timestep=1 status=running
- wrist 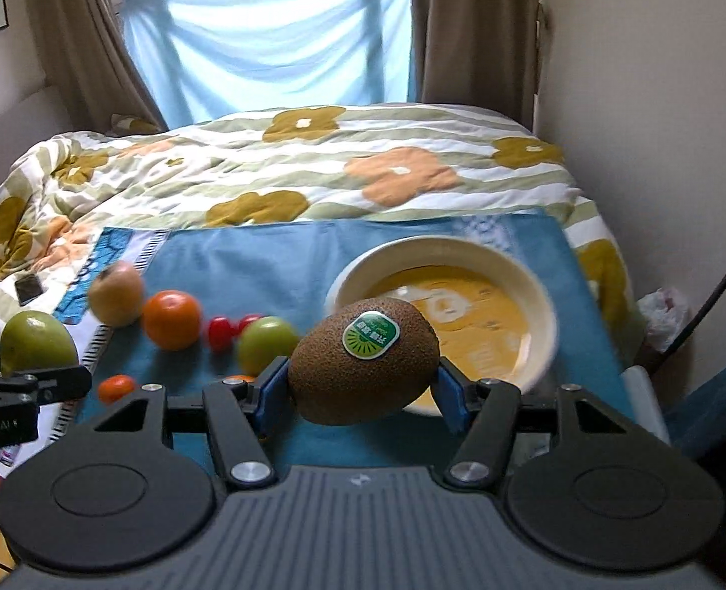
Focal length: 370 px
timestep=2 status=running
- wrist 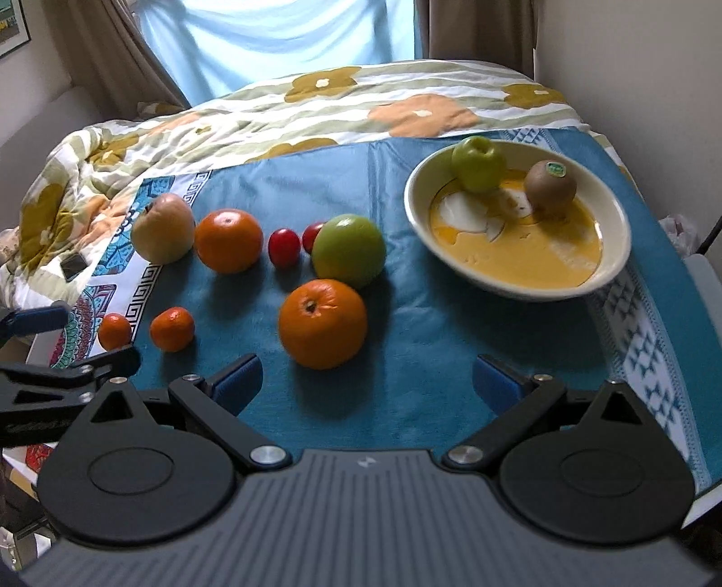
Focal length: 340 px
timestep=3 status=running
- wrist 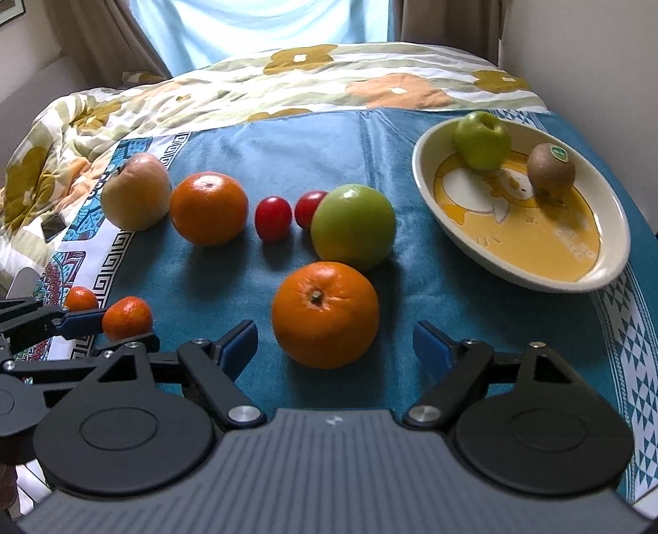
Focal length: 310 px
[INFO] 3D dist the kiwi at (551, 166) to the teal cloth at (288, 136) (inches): 10.6
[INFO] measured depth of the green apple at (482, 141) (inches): 8.8
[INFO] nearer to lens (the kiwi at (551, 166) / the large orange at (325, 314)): large orange
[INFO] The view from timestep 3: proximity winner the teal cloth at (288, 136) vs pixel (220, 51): teal cloth at (288, 136)
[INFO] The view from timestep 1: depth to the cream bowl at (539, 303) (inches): 12.7
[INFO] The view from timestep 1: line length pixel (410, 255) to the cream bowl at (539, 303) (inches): 5.6
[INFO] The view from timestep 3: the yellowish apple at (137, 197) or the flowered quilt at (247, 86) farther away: flowered quilt
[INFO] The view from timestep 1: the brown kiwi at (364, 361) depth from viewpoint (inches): 4.8
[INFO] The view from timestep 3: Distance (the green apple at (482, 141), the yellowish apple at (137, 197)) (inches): 11.6
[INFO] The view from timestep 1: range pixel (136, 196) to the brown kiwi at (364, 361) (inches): 44.4
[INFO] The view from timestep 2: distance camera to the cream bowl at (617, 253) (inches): 8.4
